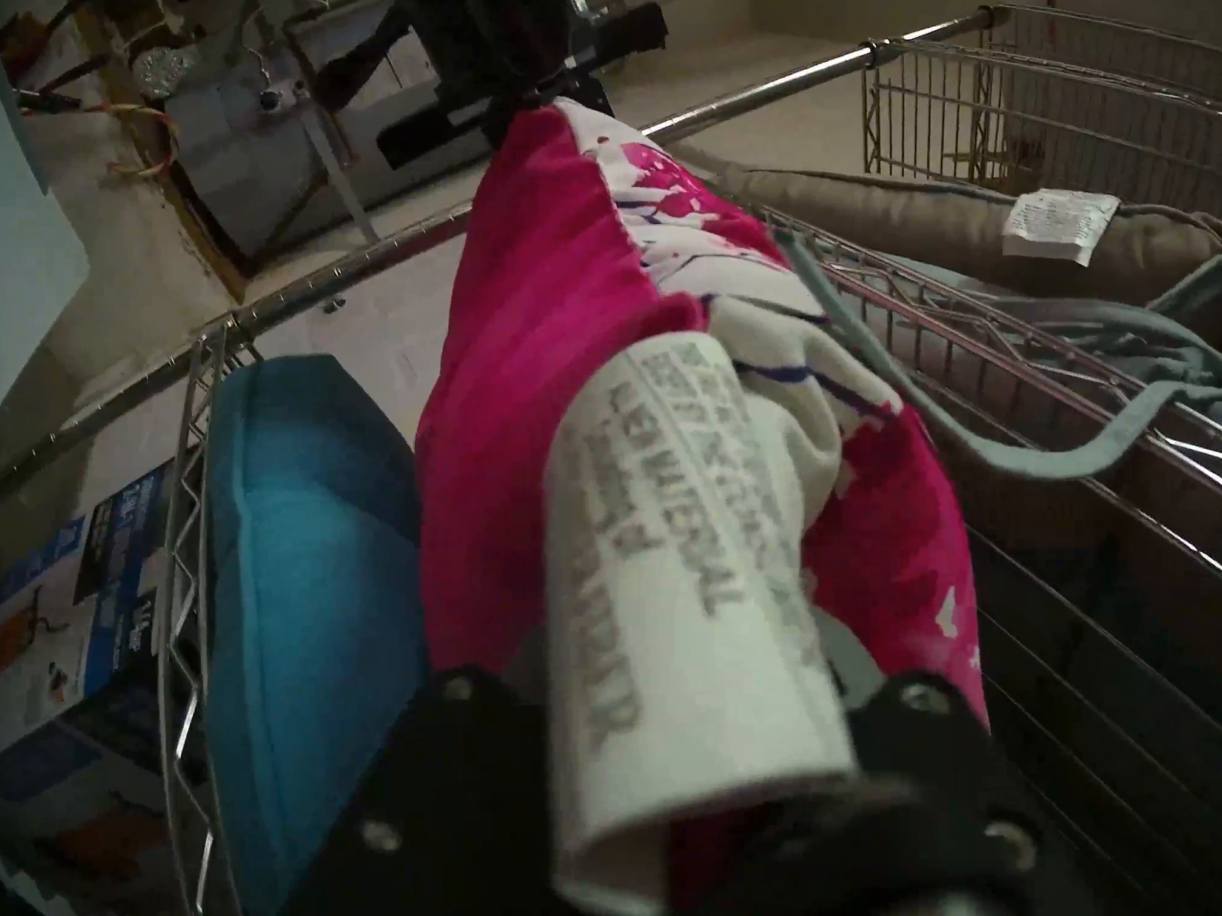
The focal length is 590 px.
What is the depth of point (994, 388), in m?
0.28
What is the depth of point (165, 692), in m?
0.19
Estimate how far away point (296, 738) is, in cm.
16.2
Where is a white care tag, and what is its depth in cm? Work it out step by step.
Position in the image: (1054, 223)
Opposite edges: (1008, 218), (1104, 231)
Span in the image = sqrt((1104 - 1008)**2 + (231 - 218)**2) = 97 px
True span ~ 5.4 cm
Depth = focal length * true span / span in the image = 590 * 5.4 / 97 = 32.8 cm
